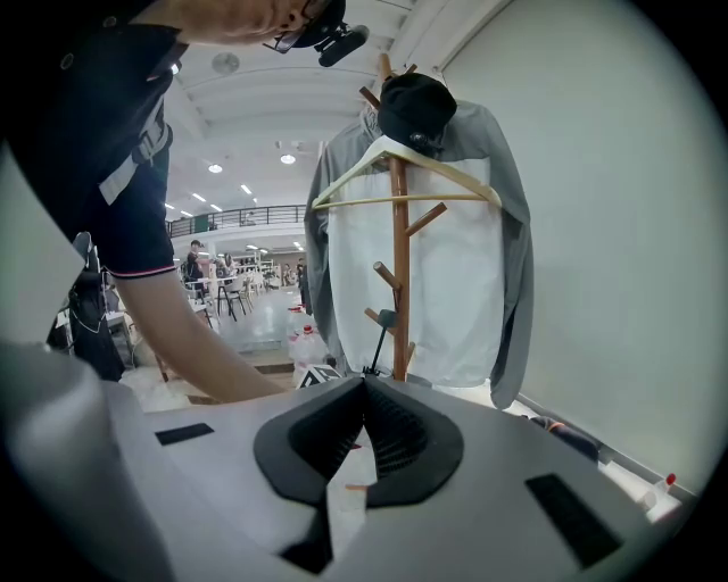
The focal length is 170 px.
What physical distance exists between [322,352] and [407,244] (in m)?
1.29

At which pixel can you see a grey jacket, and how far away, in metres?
[513,250], 0.236 metres

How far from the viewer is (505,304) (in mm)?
277

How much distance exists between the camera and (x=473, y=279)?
29.2cm

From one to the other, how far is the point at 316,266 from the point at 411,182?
301 mm

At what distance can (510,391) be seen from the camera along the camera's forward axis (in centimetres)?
27.0

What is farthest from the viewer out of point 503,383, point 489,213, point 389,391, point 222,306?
point 222,306

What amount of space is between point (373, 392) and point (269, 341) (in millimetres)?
2177

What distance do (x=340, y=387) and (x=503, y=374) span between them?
1.272 feet

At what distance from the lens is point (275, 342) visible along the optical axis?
1.83 metres

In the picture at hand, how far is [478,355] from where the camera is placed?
30.6cm

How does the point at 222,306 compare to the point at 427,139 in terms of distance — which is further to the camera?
the point at 222,306

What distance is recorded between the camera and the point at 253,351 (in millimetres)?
1704

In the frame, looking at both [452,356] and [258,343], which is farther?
[258,343]

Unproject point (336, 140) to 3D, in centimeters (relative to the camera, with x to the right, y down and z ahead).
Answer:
(-8.1, -42.8, 38.8)

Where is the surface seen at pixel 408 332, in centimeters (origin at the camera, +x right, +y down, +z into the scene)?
(9.6, 8.9, 36.7)

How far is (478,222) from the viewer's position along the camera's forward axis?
0.27 meters

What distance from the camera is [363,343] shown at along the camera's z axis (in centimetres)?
45.4

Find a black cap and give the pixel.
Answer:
(415, 107)
